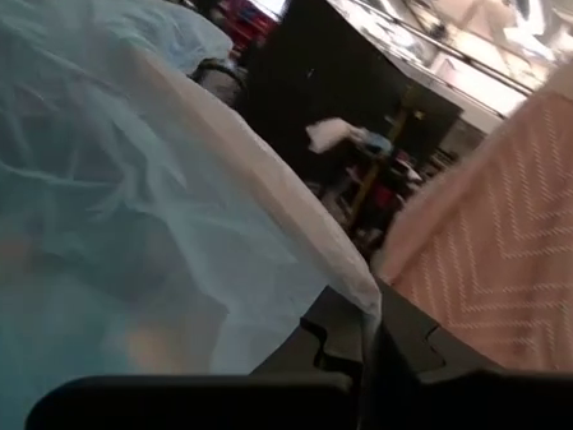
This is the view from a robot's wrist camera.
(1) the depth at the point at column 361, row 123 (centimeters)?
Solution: Somewhere near 290.9 cm.
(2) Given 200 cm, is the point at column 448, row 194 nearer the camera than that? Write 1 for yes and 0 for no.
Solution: 1
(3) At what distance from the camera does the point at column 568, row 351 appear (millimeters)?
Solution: About 883 mm from the camera.
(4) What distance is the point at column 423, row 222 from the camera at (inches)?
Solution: I'd say 43.7 in.
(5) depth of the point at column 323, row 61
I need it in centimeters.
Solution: 327.9 cm or so.
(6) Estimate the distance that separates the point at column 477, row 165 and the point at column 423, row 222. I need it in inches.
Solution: Looks like 8.1 in.
